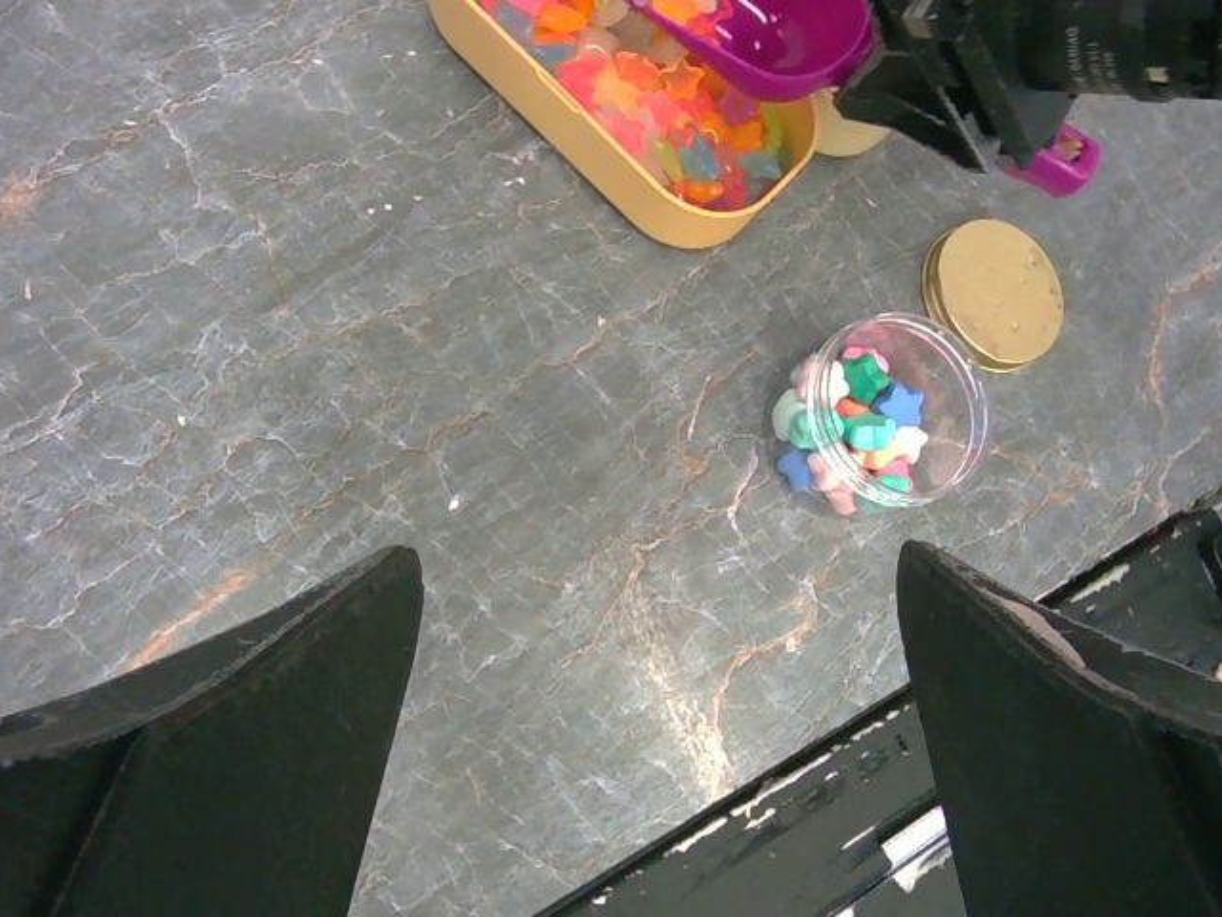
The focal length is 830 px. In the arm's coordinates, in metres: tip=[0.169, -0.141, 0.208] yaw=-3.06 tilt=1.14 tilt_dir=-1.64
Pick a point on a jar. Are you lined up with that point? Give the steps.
Jar: pixel (898, 339)
Going straight down, the gripper lands at: (511, 616)
Gap right in the picture ~ 0.163 m
Gap up in the picture ~ 0.122 m
Picture right, in the arm's axes = (cos(yaw), sin(yaw)) = (cos(-3.06), sin(-3.06)) = (-0.997, -0.082)
Picture up, in the arm's axes = (-sin(yaw), cos(yaw)) = (0.082, -0.997)
Move = gap right * picture right + gap up * picture up = 0.163 * (-0.997, -0.082) + 0.122 * (0.082, -0.997) = (-0.153, -0.135) m
Goal = tip + move = (0.169, -0.141) + (-0.153, -0.135) = (0.016, -0.276) m
Length of the move = sqrt((-0.153)**2 + (-0.135)**2) = 0.204 m
Lined up (within 0.02 m)? 0.204 >= 0.02, so no
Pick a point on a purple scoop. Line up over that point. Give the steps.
Purple scoop: pixel (791, 46)
Going straight down, the gripper lands at: (511, 616)
Gap right in the picture ~ 0.102 m
Gap up in the picture ~ 0.237 m
Picture right, in the arm's axes = (cos(yaw), sin(yaw)) = (cos(-3.06), sin(-3.06)) = (-0.997, -0.082)
Picture up, in the arm's axes = (-sin(yaw), cos(yaw)) = (0.082, -0.997)
Move = gap right * picture right + gap up * picture up = 0.102 * (-0.997, -0.082) + 0.237 * (0.082, -0.997) = (-0.082, -0.245) m
Goal = tip + move = (0.169, -0.141) + (-0.082, -0.245) = (0.087, -0.386) m
Length of the move = sqrt((-0.082)**2 + (-0.245)**2) = 0.258 m
Lined up to begin with (within 0.02 m)? 0.258 >= 0.02, so no
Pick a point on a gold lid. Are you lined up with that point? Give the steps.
Gold lid: pixel (993, 291)
Going straight down, the gripper lands at: (511, 616)
Gap right in the picture ~ 0.248 m
Gap up in the picture ~ 0.171 m
Picture right, in the arm's axes = (cos(yaw), sin(yaw)) = (cos(-3.06), sin(-3.06)) = (-0.997, -0.082)
Picture up, in the arm's axes = (-sin(yaw), cos(yaw)) = (0.082, -0.997)
Move = gap right * picture right + gap up * picture up = 0.248 * (-0.997, -0.082) + 0.171 * (0.082, -0.997) = (-0.233, -0.191) m
Goal = tip + move = (0.169, -0.141) + (-0.233, -0.191) = (-0.064, -0.332) m
Length of the move = sqrt((-0.233)**2 + (-0.191)**2) = 0.301 m
Lined up (within 0.02 m)? 0.301 >= 0.02, so no
